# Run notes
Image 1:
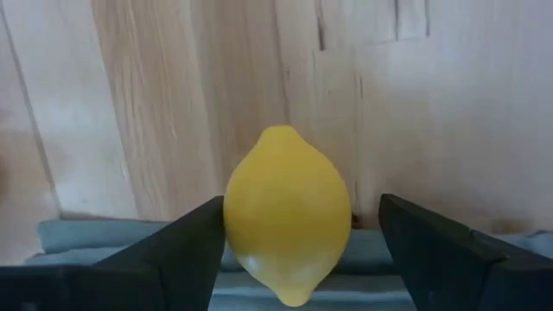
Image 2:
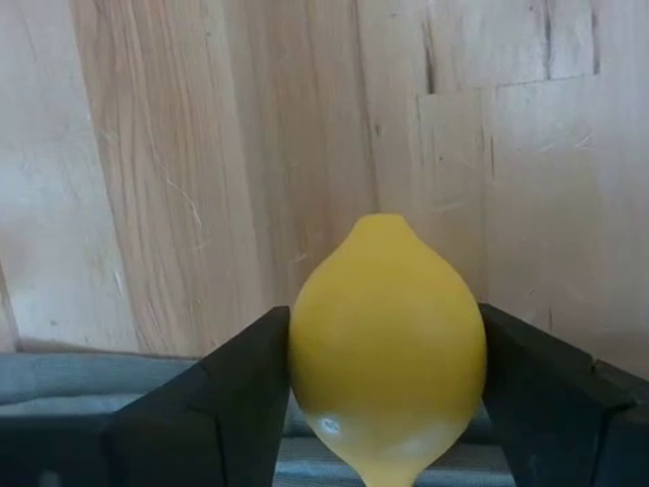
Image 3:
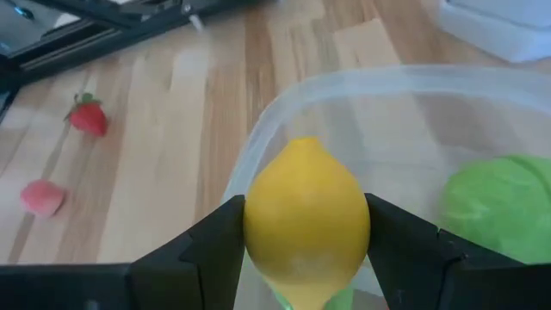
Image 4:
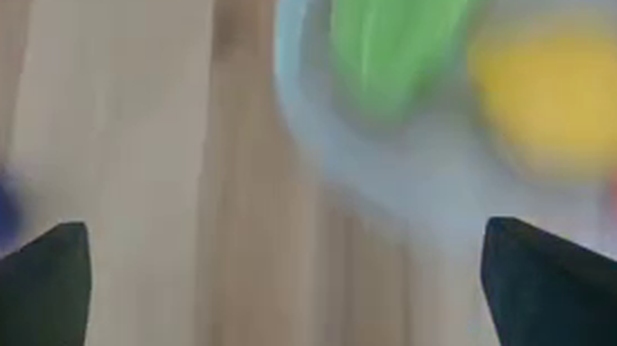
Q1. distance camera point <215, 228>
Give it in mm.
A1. 273 millimetres

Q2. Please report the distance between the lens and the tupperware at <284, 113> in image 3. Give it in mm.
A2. 170 millimetres

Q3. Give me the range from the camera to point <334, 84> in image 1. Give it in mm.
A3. 107 millimetres

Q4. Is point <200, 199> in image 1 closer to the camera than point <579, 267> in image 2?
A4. No

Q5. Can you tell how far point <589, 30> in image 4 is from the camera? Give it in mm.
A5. 219 millimetres

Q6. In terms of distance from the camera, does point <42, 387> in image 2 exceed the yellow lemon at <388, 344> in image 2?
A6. Yes

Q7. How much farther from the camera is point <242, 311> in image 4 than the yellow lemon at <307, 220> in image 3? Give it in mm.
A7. 185 millimetres

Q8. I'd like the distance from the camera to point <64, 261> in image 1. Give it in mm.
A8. 136 millimetres

